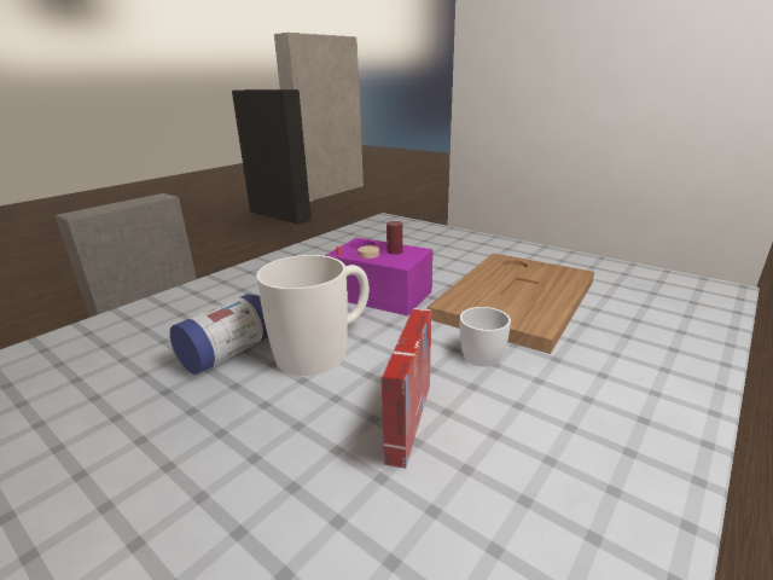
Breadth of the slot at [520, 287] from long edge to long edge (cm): 3.0 cm
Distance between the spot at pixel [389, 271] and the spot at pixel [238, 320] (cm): 18.0 cm
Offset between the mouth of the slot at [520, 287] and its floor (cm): 0.4 cm
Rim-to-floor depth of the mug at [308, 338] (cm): 9.3 cm
